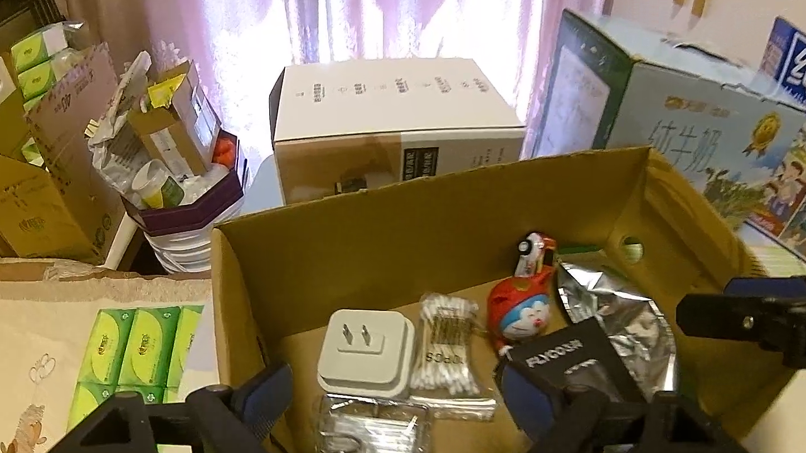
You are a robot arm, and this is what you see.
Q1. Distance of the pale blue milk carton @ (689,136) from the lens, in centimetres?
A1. 28.2 centimetres

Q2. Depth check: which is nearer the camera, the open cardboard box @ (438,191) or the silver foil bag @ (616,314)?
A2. the open cardboard box

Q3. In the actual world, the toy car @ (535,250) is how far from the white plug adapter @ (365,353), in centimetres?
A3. 15.0 centimetres

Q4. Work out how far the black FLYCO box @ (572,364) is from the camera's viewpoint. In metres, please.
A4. 0.258 metres

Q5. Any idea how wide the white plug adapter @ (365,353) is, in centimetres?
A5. 6.3 centimetres

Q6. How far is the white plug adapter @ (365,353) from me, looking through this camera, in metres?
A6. 0.271 metres

